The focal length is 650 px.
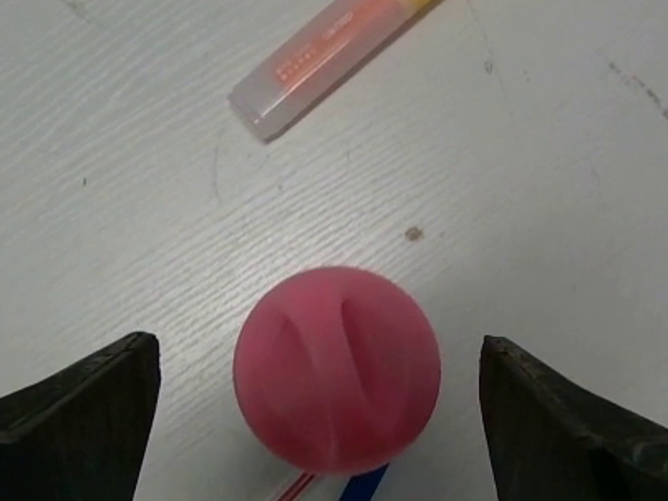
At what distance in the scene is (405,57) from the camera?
0.261 metres

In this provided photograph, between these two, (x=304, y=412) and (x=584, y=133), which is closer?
(x=304, y=412)

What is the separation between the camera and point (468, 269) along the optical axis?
0.827 feet

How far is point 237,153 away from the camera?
0.840 ft

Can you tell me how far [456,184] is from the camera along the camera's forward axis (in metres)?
0.255

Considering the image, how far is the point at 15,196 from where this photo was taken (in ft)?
0.832

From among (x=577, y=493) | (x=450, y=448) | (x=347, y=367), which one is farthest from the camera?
(x=450, y=448)

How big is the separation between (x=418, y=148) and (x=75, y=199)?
5.32 inches

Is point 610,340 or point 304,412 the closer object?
point 304,412

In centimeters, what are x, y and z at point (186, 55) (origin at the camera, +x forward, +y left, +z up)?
(26.0, 5.8, 7.7)

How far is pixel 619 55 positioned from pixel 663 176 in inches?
2.03

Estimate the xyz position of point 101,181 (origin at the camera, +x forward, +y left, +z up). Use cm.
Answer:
(25.4, 9.0, 2.7)

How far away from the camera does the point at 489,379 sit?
0.444 feet

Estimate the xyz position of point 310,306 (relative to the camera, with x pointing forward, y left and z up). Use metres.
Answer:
(0.122, 0.004, -0.010)

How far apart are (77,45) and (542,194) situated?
19.3cm

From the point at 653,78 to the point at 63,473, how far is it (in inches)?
10.08

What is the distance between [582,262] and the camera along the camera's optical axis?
0.829 feet

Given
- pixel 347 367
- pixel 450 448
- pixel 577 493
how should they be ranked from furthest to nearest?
pixel 450 448 > pixel 347 367 > pixel 577 493

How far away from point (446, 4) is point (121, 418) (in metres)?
0.209

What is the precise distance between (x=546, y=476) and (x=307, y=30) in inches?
7.78

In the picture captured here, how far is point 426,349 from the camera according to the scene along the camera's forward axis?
13.0 cm

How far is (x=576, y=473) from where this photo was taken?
0.085m
